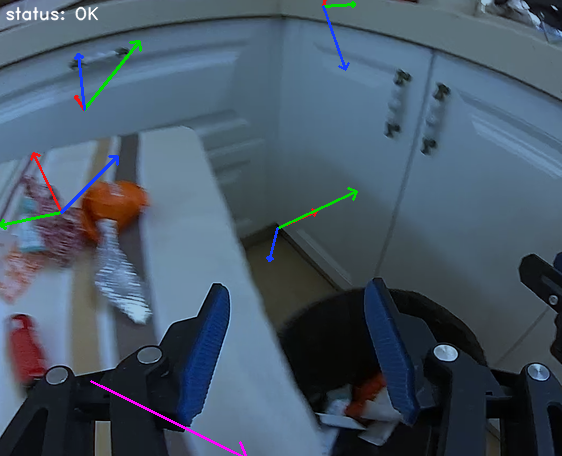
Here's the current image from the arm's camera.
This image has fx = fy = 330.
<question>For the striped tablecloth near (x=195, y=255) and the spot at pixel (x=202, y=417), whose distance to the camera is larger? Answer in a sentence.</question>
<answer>Of the pair the striped tablecloth near (x=195, y=255) and the spot at pixel (x=202, y=417), the one farther out is the striped tablecloth near (x=195, y=255).</answer>
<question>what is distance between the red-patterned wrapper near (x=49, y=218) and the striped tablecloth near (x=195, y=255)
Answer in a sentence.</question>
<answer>The red-patterned wrapper near (x=49, y=218) and the striped tablecloth near (x=195, y=255) are 5.0 inches apart.</answer>
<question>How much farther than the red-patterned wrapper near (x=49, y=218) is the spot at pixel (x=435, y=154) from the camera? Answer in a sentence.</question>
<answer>Depth-wise, the spot at pixel (x=435, y=154) exceeds the red-patterned wrapper near (x=49, y=218) by 10.6 inches.</answer>
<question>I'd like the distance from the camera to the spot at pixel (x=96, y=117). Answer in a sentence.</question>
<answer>From where the picture was taken, the spot at pixel (x=96, y=117) is about 22.0 inches away.</answer>
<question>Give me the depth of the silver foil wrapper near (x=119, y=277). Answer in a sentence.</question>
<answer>The estimated depth of the silver foil wrapper near (x=119, y=277) from the camera is 7.7 inches.</answer>
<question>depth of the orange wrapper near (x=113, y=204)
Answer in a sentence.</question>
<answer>The orange wrapper near (x=113, y=204) is at a depth of 8.9 inches.</answer>
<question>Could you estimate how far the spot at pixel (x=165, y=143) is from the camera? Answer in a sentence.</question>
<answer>Relative to the camera, the spot at pixel (x=165, y=143) sits at a depth of 14.7 inches.</answer>
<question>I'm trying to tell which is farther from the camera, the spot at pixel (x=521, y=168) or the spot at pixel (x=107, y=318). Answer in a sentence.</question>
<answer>Measured from the camera, the farther of the spot at pixel (x=521, y=168) and the spot at pixel (x=107, y=318) is the spot at pixel (x=521, y=168).</answer>
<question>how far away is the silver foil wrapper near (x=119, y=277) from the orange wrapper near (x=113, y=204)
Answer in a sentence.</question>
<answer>A straight line from the orange wrapper near (x=113, y=204) to the silver foil wrapper near (x=119, y=277) would be 2.4 inches long.</answer>
